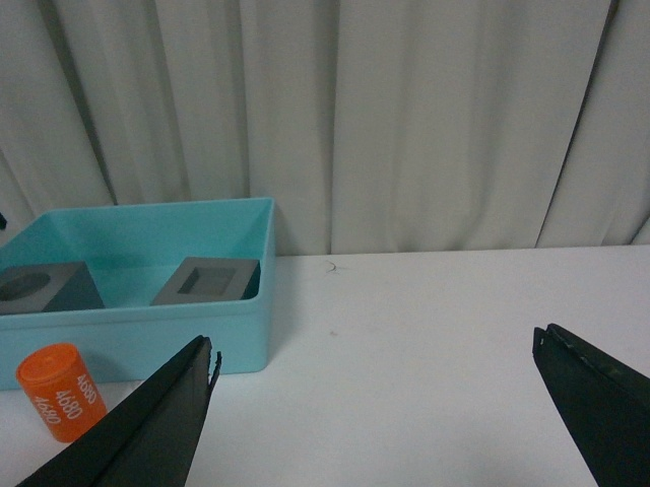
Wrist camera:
Q1. Looking at the wrist camera feed, what's the up/down separation between the cylinder and the gripper's pointing line? Answer in m. Round it.
A1. 0.19 metres down

Q2. Would a 0.12 metres advance of the TCP along its approach vector fall short of the cylinder? True or false?
A2. true

Q3. Right or left: which way to slide the gripper toward the blue box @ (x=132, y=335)?
A3. left

Q4. Left or right of the gripper: the cylinder?
A4. left

Q5. The blue box — depth? Answer in m. Round it.
A5. approximately 0.38 metres

